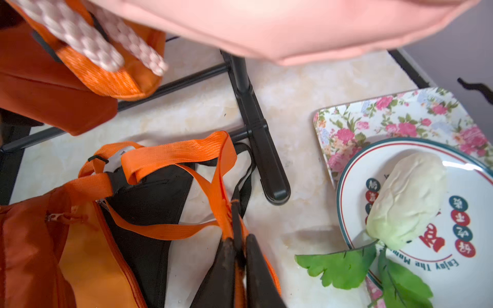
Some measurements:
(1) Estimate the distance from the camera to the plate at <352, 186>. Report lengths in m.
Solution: Approximately 0.25 m.
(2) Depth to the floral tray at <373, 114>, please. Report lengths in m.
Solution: Approximately 0.30 m.
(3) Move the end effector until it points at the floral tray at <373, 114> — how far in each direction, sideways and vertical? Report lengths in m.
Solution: 0.23 m to the right; 0.00 m up.
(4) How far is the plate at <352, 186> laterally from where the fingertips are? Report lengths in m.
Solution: 0.16 m to the right.
